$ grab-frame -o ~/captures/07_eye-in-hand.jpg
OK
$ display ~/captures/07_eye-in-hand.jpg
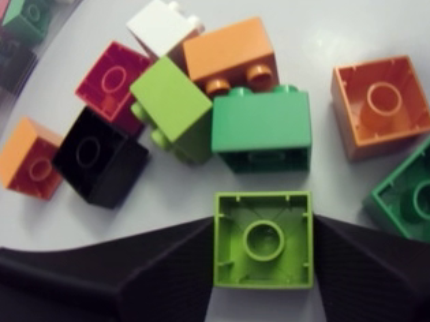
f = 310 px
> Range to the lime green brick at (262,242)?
10.2 cm.
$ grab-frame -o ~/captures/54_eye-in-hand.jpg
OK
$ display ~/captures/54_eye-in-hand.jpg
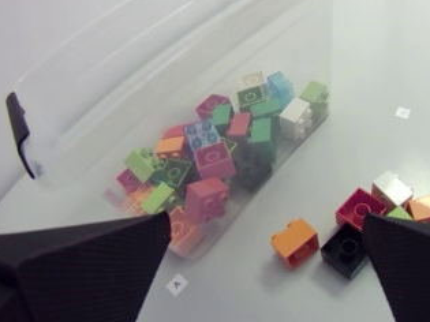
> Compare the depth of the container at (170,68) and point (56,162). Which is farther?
The container at (170,68).
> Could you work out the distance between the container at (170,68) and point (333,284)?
19.5 cm.
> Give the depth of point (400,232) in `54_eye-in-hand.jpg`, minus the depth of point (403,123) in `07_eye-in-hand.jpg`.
-2.6 cm.
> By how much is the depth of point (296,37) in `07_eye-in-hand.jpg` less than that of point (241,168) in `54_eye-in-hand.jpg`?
11.9 cm.
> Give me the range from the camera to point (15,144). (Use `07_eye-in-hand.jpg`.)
12.8 cm.
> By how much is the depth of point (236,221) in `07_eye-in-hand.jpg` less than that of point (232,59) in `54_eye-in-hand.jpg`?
7.6 cm.
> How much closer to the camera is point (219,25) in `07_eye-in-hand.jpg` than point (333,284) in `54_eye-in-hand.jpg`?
6.6 cm.
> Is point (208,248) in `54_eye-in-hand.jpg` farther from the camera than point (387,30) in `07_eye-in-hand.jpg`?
Yes.
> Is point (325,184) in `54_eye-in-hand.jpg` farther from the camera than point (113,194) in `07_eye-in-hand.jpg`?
Yes.
